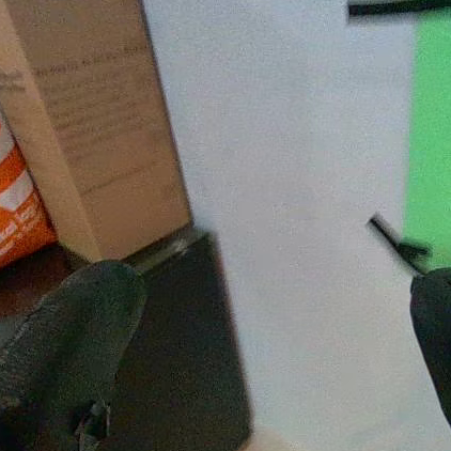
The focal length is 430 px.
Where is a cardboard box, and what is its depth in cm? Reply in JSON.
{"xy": [83, 114], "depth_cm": 51.9}
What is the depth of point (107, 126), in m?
0.544
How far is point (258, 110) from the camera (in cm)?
50.0
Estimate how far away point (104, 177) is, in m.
0.561
